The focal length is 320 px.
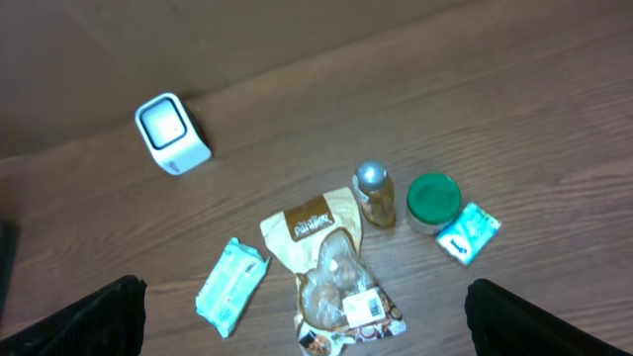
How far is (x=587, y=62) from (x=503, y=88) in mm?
130

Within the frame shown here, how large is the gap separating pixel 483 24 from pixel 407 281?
0.477m

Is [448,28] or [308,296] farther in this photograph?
[448,28]

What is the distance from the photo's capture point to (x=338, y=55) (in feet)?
2.068

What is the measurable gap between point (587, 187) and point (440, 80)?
10.56 inches

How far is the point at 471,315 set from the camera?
0.094 m

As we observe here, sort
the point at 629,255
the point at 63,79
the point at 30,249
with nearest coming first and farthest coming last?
the point at 629,255
the point at 63,79
the point at 30,249

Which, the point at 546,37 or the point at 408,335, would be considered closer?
the point at 408,335

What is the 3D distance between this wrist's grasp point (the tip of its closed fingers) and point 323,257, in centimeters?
38.1

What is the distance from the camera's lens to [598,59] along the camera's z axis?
1.655 feet

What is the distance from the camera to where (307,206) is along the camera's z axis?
0.503m

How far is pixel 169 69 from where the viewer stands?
613 millimetres

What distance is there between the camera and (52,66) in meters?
0.559

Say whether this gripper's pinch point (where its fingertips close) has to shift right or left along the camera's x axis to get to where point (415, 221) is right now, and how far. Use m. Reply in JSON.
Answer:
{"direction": "right", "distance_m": 0.135}

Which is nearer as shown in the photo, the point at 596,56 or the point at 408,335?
the point at 408,335

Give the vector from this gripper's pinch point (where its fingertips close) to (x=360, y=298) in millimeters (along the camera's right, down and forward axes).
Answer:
(63, 127, 331)

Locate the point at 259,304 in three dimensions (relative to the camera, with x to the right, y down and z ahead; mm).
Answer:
(-83, 196, 492)

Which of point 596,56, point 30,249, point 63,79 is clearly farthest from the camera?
point 30,249

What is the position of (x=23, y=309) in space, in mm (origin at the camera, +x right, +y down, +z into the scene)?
(-538, 245, 590)

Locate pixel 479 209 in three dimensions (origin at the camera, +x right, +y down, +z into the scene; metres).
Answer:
(0.229, 0.045, 0.441)

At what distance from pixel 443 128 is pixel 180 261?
0.497 m

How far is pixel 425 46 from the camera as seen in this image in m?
0.589

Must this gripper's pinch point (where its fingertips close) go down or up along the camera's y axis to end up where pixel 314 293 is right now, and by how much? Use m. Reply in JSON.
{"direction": "down", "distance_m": 0.130}

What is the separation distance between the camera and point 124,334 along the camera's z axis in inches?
3.34

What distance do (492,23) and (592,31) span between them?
5.95 inches

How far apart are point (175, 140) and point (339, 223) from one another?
326mm

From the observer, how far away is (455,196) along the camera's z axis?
1.307 feet
